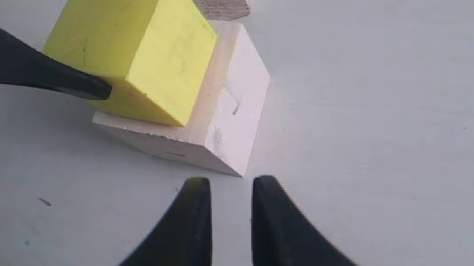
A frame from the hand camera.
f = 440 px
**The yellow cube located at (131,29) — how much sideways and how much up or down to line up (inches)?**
left: 1.8, then up: 1.1

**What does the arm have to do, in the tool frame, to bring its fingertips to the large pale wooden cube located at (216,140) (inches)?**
left: 0.2, then down: 1.8, then forward: 5.2

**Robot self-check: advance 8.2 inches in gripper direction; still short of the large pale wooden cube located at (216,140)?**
nope

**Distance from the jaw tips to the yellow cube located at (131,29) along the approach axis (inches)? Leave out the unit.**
4.0

